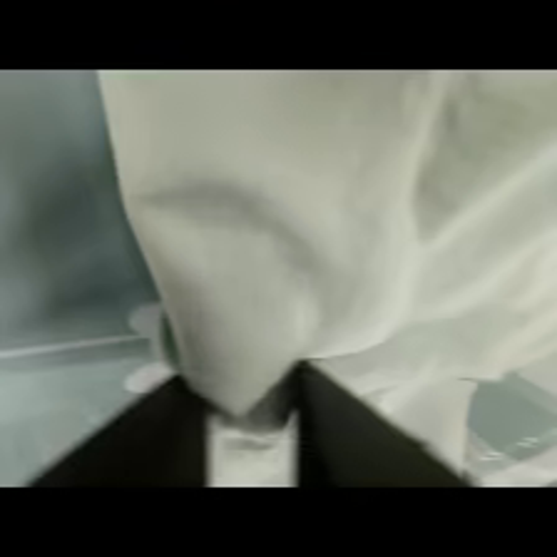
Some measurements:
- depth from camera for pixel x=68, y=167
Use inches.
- 5.0 inches
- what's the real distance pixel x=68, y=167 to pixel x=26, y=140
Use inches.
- 0.4 inches
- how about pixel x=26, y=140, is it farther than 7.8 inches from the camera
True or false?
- False
